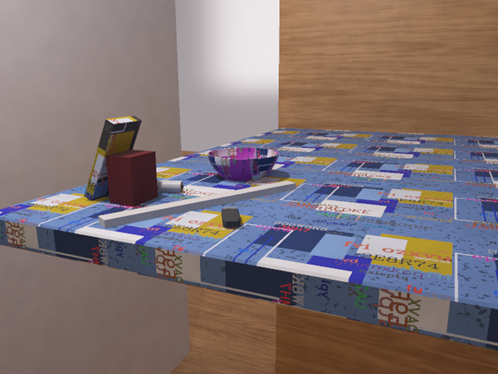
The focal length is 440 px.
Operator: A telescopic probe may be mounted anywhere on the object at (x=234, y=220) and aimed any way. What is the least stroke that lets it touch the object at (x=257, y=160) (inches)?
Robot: 4.9
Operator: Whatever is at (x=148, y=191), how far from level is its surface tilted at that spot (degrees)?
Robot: 90
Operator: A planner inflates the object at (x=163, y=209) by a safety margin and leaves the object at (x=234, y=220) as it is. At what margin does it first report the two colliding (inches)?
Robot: 1.1
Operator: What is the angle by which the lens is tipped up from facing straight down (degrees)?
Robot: 76
